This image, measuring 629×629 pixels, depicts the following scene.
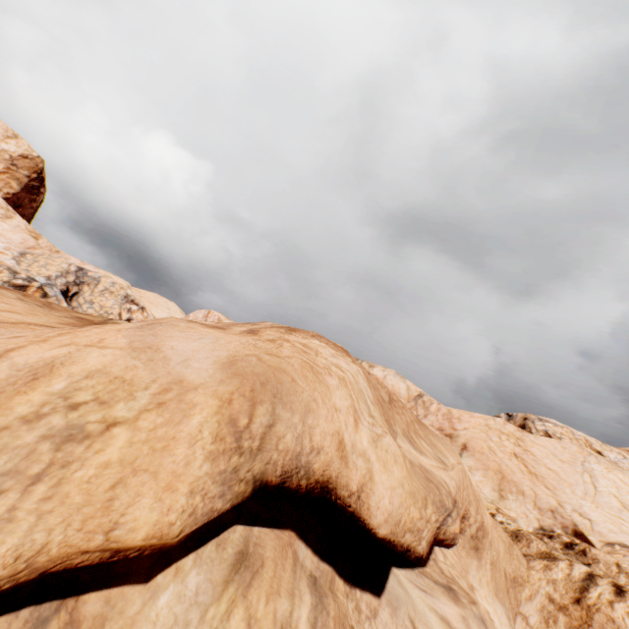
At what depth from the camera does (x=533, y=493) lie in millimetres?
20594

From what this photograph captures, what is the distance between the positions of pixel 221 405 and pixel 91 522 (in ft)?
4.78

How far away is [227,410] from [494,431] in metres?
28.9

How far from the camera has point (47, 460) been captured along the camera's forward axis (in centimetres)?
264

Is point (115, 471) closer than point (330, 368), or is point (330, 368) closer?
point (115, 471)

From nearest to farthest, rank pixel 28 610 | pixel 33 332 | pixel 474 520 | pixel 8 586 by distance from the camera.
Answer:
pixel 8 586 → pixel 28 610 → pixel 33 332 → pixel 474 520

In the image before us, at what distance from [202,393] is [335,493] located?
2425 millimetres

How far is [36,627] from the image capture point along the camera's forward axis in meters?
2.63

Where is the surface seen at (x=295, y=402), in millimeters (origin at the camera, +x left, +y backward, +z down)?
(266, -4367, 1221)

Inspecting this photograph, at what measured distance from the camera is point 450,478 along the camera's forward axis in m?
6.73

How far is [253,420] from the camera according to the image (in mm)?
3764

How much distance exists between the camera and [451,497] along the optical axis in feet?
20.4

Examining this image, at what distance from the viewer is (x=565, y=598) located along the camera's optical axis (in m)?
9.52

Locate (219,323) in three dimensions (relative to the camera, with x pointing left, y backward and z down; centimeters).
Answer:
(194, -642, 19)

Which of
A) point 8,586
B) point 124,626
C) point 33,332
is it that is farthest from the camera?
point 33,332

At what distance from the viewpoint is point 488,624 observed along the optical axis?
20.9ft

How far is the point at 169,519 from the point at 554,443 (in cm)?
3102

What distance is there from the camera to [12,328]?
459 centimetres

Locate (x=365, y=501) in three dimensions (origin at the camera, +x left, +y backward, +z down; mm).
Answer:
(-744, -4625, 2753)

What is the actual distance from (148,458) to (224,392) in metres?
1.01

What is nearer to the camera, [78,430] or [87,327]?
[78,430]

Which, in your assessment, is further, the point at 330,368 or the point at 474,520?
the point at 474,520

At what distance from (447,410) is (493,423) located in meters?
3.95
